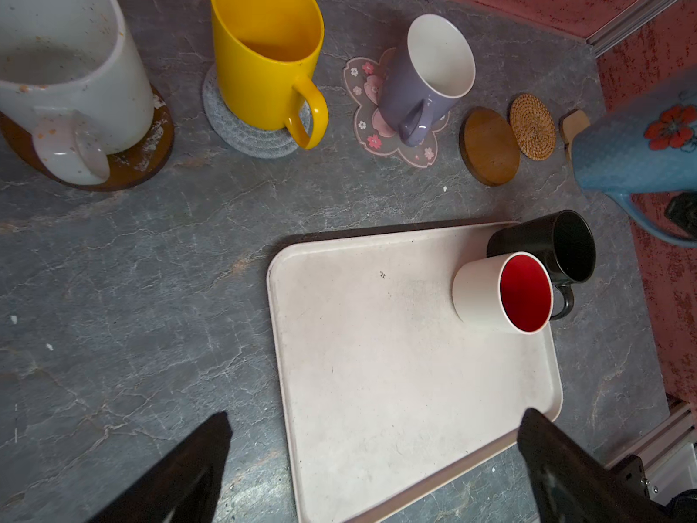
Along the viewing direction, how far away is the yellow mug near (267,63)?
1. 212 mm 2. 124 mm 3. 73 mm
1
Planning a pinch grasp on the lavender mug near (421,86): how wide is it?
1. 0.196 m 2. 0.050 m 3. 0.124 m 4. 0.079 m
4
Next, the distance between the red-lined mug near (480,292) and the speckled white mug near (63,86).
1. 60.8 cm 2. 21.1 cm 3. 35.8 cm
3
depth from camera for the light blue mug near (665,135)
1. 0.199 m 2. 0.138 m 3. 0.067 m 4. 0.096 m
1
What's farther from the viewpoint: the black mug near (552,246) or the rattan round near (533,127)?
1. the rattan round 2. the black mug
1
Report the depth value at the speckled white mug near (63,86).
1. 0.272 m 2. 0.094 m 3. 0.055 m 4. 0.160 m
4
